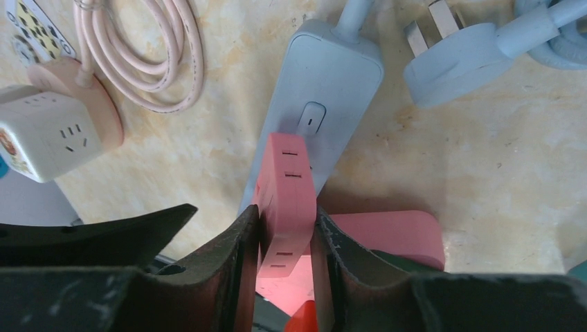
**Question:** In this picture, how far from the camera is the spot at pixel <125, 242>?
**Answer:** About 8.1 inches.

**Question:** How far would I have to move to get from the white socket cube @ <42, 142> to the loose blue-grey plug @ <457, 58> in a straight line?
**Answer:** About 11.4 inches.

**Question:** The spot at pixel <158, 208> is how far from the camera?
**Answer:** About 14.2 inches.

**Question:** Find the distance between the white socket cube @ <42, 142> and the camera.
**Answer:** About 9.2 inches.

**Question:** Estimate the camera's range to the spot at pixel <345, 196>.
**Answer:** About 8.0 inches.

